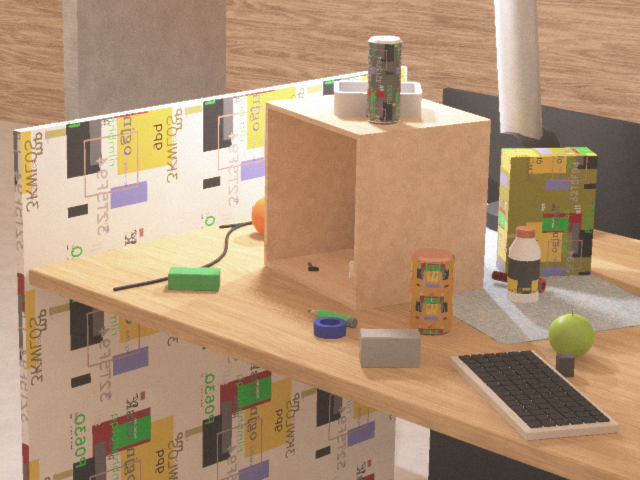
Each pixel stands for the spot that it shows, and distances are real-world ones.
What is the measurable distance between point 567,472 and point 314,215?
36.97 inches

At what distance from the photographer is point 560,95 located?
628.6 centimetres

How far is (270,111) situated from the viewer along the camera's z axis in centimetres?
298.0

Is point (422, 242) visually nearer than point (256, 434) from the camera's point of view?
Yes

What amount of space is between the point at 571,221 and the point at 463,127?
0.291m

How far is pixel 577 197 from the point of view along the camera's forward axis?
9.818 feet

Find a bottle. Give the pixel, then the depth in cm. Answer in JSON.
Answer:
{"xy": [524, 267], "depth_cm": 286.1}

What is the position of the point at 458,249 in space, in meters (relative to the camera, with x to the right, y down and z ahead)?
(0.225, 0.015, 2.898)

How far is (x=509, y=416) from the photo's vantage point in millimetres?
2362

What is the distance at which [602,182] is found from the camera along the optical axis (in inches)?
136.52

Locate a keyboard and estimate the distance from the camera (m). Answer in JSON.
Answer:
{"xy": [533, 395], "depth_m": 2.425}

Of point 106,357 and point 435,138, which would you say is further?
point 106,357

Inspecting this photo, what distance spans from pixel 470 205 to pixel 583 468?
73.8cm

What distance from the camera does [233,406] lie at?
3.440m

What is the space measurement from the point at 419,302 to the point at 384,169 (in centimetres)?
22.5

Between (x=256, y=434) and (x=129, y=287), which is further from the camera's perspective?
(x=256, y=434)

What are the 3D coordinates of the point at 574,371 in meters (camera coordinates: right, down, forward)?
(0.366, 0.189, 2.571)

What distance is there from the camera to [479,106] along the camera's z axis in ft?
11.980

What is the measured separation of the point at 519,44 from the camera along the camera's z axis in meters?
3.219
